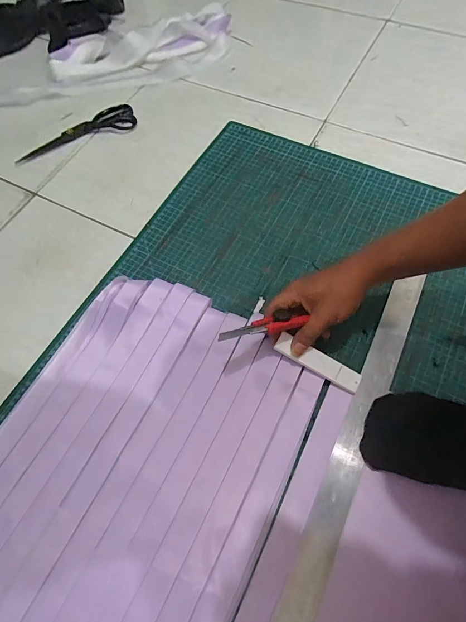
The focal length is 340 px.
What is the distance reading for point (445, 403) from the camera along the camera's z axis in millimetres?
414

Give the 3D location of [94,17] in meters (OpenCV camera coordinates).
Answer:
(-0.315, -0.667, 0.782)

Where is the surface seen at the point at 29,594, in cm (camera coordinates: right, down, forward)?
(-20.8, 28.9, 35.1)

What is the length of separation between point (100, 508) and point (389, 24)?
1.103 m

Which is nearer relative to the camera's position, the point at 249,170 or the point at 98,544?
the point at 98,544

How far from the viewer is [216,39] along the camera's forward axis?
2.492 feet

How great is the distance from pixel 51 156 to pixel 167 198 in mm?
248

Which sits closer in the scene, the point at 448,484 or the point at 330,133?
the point at 448,484

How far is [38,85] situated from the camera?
70.2 centimetres

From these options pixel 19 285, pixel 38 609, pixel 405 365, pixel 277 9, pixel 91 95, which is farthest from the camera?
pixel 277 9

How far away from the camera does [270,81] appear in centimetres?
69.8

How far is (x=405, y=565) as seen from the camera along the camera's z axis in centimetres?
36.4

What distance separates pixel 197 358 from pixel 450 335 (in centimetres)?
34.8

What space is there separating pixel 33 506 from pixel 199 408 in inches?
8.39

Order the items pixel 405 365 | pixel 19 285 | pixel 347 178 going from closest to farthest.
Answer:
1. pixel 405 365
2. pixel 19 285
3. pixel 347 178

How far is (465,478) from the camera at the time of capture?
1.221 ft

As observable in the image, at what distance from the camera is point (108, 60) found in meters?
0.748

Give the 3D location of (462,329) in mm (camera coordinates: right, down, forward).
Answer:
(317, 26, 473)

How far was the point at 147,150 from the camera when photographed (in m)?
0.646

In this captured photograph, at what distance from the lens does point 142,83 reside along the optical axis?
719mm

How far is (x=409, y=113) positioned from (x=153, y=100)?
50.7cm

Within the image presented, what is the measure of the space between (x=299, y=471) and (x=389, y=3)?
1397 millimetres

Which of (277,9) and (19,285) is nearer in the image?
(19,285)
